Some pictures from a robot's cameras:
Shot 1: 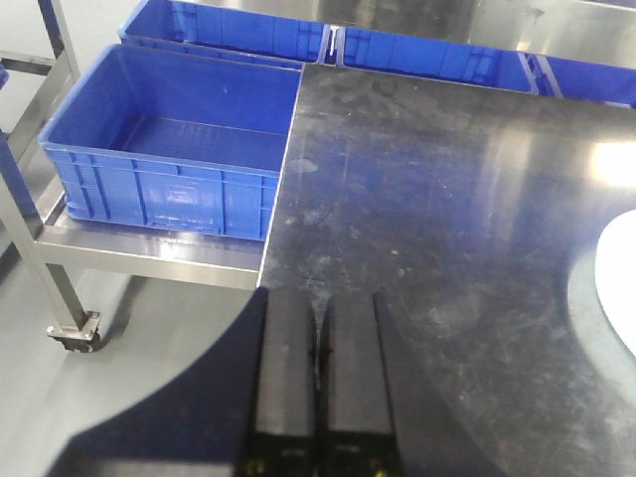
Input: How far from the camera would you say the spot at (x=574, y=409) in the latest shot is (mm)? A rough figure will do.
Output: 287 mm
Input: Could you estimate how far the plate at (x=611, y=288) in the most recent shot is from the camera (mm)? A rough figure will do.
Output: 340 mm
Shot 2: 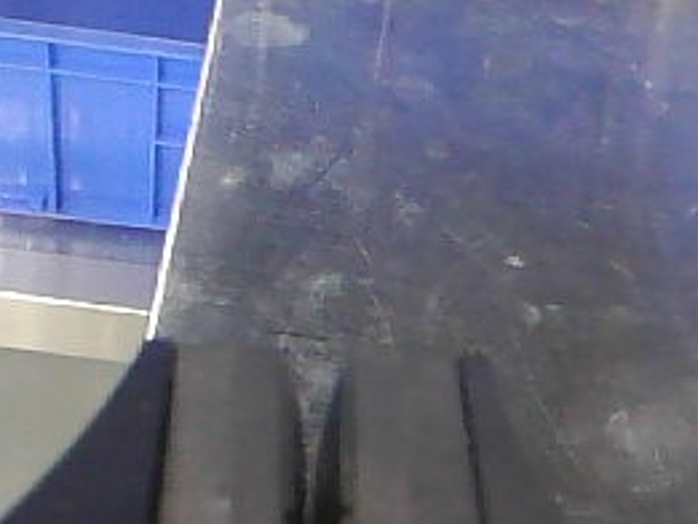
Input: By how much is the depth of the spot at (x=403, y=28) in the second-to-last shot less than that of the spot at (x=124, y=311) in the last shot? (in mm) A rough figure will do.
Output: 337 mm
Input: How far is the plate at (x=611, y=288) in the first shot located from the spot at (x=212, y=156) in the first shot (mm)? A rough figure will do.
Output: 814 mm
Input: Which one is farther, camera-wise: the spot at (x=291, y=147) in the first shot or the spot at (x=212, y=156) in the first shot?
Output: The spot at (x=212, y=156) in the first shot
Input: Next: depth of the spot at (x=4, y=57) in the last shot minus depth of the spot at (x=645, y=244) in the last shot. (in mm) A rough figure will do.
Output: 385 mm
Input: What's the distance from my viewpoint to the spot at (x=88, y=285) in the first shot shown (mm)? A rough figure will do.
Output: 1285 mm
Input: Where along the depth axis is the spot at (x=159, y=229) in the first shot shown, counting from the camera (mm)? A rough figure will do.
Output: 882 mm
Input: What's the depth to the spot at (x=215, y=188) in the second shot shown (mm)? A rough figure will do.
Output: 365 mm
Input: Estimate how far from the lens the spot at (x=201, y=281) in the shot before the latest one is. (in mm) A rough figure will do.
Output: 854 mm
